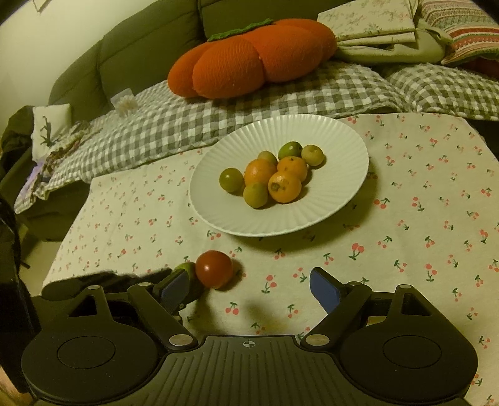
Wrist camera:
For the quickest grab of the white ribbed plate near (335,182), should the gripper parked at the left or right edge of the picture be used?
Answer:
right
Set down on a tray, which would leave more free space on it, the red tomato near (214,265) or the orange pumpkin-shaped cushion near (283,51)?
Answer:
the red tomato
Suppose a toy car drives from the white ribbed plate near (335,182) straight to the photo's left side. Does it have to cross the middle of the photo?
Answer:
yes
